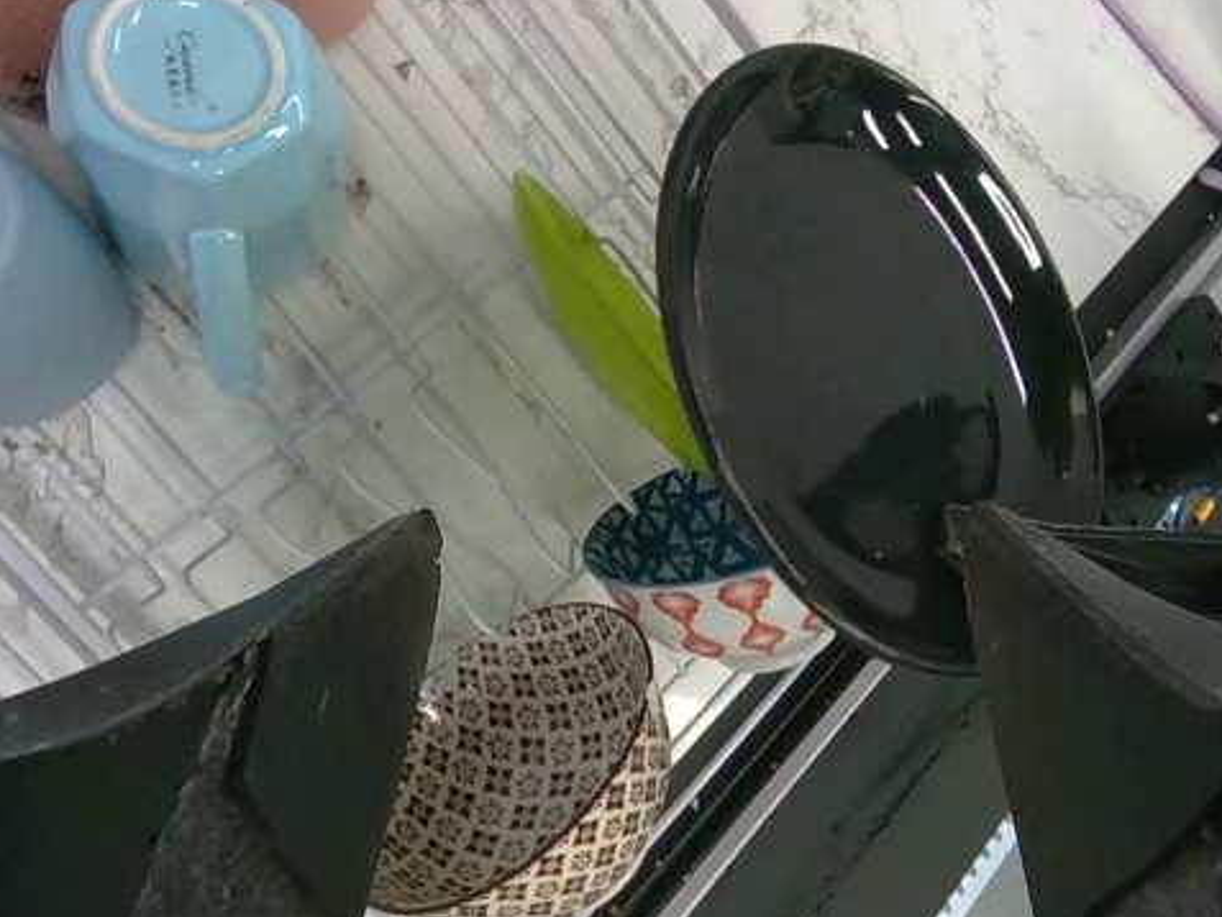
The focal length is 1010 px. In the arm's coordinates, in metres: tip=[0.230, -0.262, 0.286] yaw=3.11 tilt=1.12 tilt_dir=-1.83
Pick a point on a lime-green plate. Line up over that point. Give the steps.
Lime-green plate: at (600, 306)
Going straight down, the gripper lands at: (417, 572)
Gap right in the picture ≈ 0.033 m
Gap up in the picture ≈ 0.077 m
Picture right, in the arm's axes = (cos(yaw), sin(yaw)) = (cos(3.11), sin(3.11)) = (-1.000, 0.032)
Picture up, in the arm's axes = (-sin(yaw), cos(yaw)) = (-0.032, -1.000)
Move = gap right × picture right + gap up × picture up = 0.033 × (-1.000, 0.032) + 0.077 × (-0.032, -1.000) = (-0.035, -0.076) m
New position = tip + move = (0.230, -0.262) + (-0.035, -0.076) = (0.195, -0.338) m
Length of the move = √((-0.035)² + (-0.076)²) = 0.084 m
Lined up to begin with (within 0.02 m)? 0.084 ≥ 0.02, so no
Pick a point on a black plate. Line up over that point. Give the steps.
Black plate: at (879, 359)
Going straight down, the gripper lands at: (417, 572)
Gap right in the picture ≈ 0.078 m
Gap up in the picture ≈ 0.046 m
Picture right, in the arm's axes = (cos(yaw), sin(yaw)) = (cos(3.11), sin(3.11)) = (-1.000, 0.032)
Picture up, in the arm's axes = (-sin(yaw), cos(yaw)) = (-0.032, -1.000)
Move = gap right × picture right + gap up × picture up = 0.078 × (-1.000, 0.032) + 0.046 × (-0.032, -1.000) = (-0.079, -0.044) m
New position = tip + move = (0.230, -0.262) + (-0.079, -0.044) = (0.151, -0.306) m
Length of the move = √((-0.079)² + (-0.044)²) = 0.090 m
Lined up to begin with (within 0.02 m)? 0.090 ≥ 0.02, so no
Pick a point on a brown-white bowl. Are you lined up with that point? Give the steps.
Brown-white bowl: at (536, 762)
Going straight down, the gripper lands at: (417, 572)
Gap right in the picture ≈ 0.041 m
Gap up in the picture ≈ -0.070 m
Picture right, in the arm's axes = (cos(yaw), sin(yaw)) = (cos(3.11), sin(3.11)) = (-1.000, 0.032)
Picture up, in the arm's axes = (-sin(yaw), cos(yaw)) = (-0.032, -1.000)
Move = gap right × picture right + gap up × picture up = 0.041 × (-1.000, 0.032) + (-0.070) × (-0.032, -1.000) = (-0.039, 0.071) m
New position = tip + move = (0.230, -0.262) + (-0.039, 0.071) = (0.191, -0.191) m
Length of the move = √((-0.039)² + 0.071²) = 0.081 m
Lined up (within 0.02 m)? 0.081 ≥ 0.02, so no
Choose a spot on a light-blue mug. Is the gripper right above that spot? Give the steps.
Light-blue mug: at (3, 300)
Going straight down, the gripper lands at: (417, 572)
Gap right in the picture ≈ -0.122 m
Gap up in the picture ≈ 0.063 m
Picture right, in the arm's axes = (cos(yaw), sin(yaw)) = (cos(3.11), sin(3.11)) = (-1.000, 0.032)
Picture up, in the arm's axes = (-sin(yaw), cos(yaw)) = (-0.032, -1.000)
Move = gap right × picture right + gap up × picture up = -0.122 × (-1.000, 0.032) + 0.063 × (-0.032, -1.000) = (0.120, -0.067) m
New position = tip + move = (0.230, -0.262) + (0.120, -0.067) = (0.350, -0.329) m
Length of the move = √(0.120² + (-0.067)²) = 0.137 m
Lined up (within 0.02 m)? 0.137 ≥ 0.02, so no
